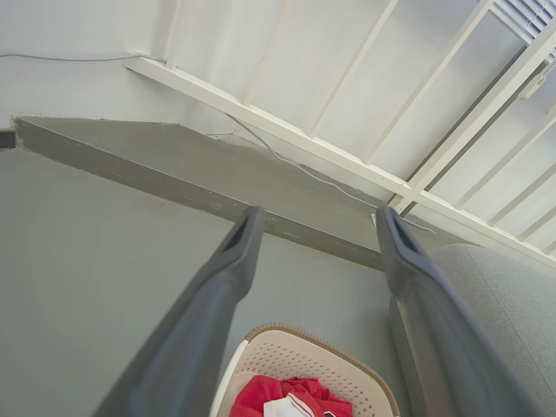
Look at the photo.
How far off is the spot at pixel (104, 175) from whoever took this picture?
Looks like 69.9 cm.

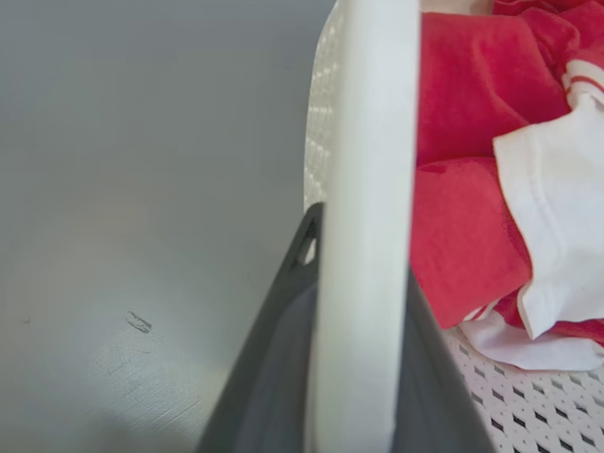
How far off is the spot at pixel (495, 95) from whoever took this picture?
Looks like 15.1 cm.

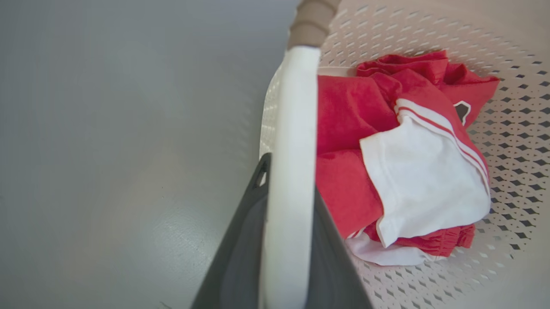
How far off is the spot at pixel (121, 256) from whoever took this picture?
Looks like 17.9 cm.

